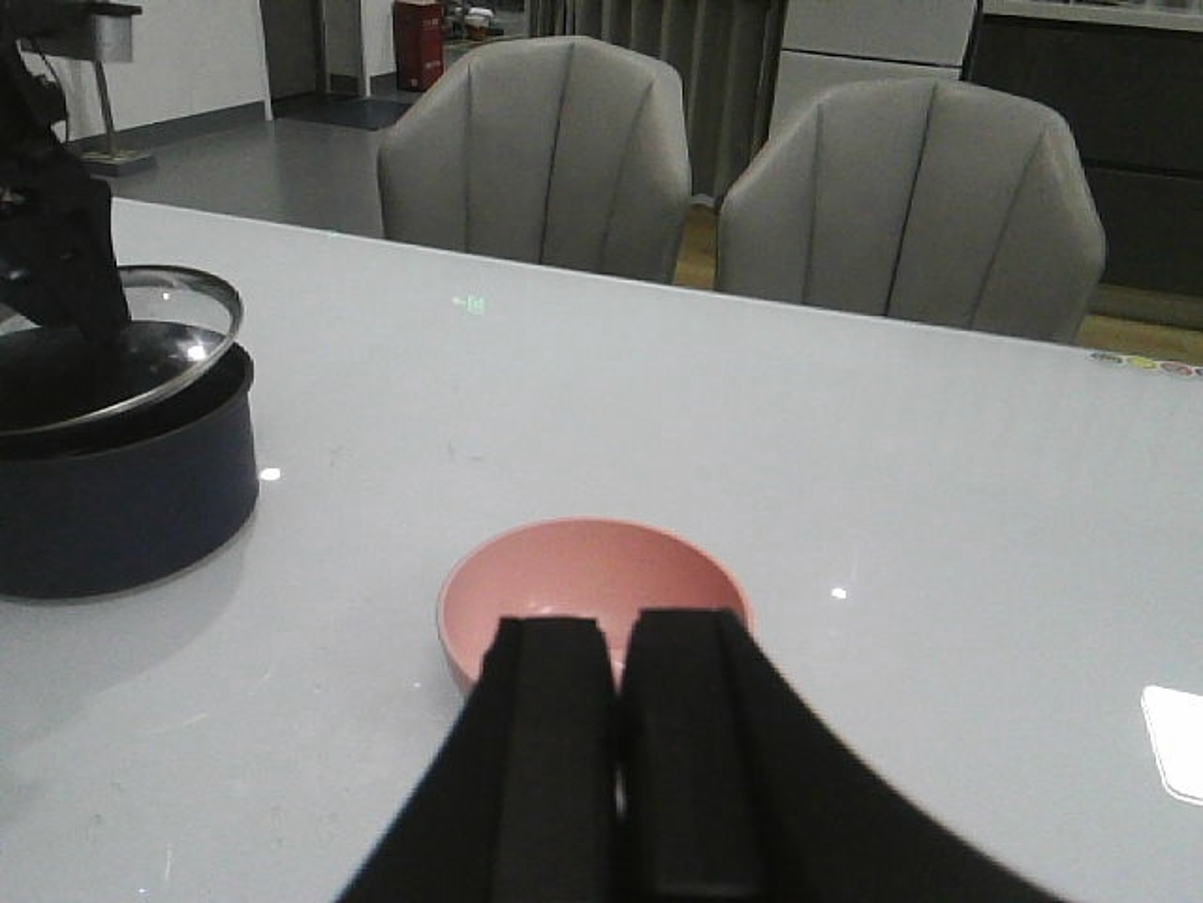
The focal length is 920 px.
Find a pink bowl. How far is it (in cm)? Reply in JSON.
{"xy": [594, 569], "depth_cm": 46.2}
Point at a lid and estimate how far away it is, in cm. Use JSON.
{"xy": [64, 380], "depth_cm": 46.6}
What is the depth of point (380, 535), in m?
0.537
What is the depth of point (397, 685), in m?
0.432
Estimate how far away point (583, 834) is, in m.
0.070
